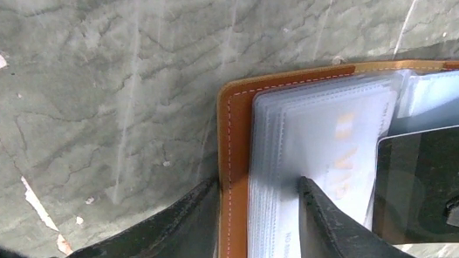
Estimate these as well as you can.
**Question:** Is the gap between the fingertips and the card holder located at 238,93 smaller than 9 centimetres? Write 1 for yes and 0 for no.
**Answer:** 1

